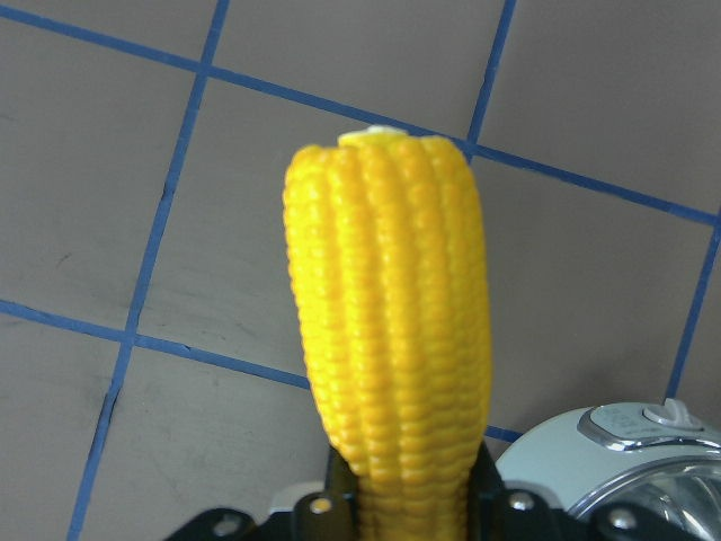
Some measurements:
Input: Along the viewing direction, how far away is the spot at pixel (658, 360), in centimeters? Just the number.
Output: 47.5
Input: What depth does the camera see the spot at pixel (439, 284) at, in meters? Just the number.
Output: 0.117
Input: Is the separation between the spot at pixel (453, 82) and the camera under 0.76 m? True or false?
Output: true
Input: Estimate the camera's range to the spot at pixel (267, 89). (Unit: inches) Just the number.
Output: 17.6
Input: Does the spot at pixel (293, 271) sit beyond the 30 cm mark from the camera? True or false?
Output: false
